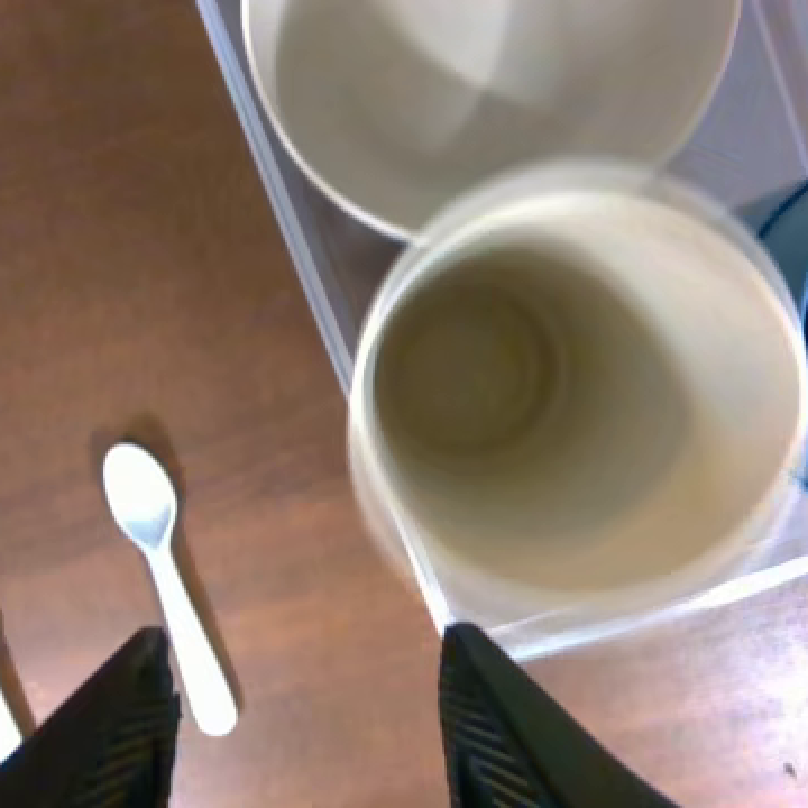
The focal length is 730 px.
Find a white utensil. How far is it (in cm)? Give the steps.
Position in the image: (135, 474)
Opposite edges: (121, 446), (233, 727)
Size in the image = √((233 - 121)² + (727 - 446)²) = 302 px
Physical size ≈ 15.9 cm
Depth = focal length × physical size / size in the image = 730 × 15.9 / 302 = 38.4 cm
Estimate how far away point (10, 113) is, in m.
0.357
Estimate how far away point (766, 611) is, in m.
0.360
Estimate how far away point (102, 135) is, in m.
0.355
